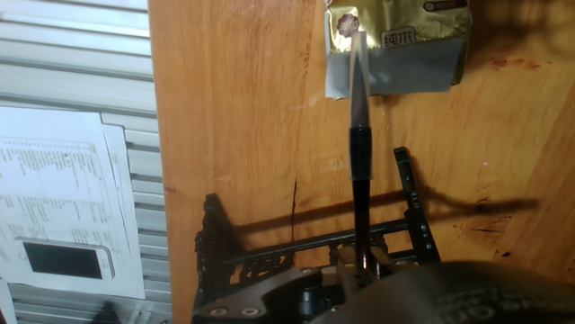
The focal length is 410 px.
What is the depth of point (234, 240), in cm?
55.7
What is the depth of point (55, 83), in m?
0.461
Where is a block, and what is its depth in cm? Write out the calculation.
Location: (394, 45)
Edges: (326, 49), (466, 49)
Span in pixels = 466 - 326 = 140 px
Actual span ≈ 12.0 cm
Distance = focal length × actual span / span in pixels = 410 × 12.0 / 140 = 35.1 cm
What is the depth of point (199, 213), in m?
0.541
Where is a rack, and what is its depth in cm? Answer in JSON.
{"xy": [309, 243], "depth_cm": 45.8}
